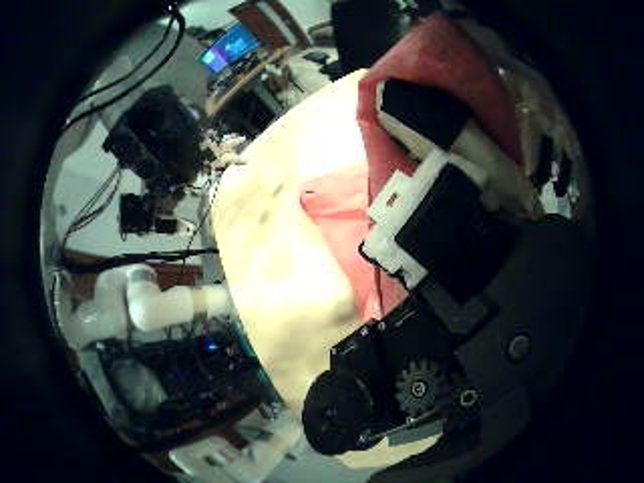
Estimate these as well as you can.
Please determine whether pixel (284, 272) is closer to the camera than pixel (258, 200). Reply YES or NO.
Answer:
YES
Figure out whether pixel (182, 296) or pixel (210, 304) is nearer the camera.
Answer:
pixel (182, 296)
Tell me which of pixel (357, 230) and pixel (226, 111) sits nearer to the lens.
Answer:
pixel (357, 230)
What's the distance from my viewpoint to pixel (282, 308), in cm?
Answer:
31.1
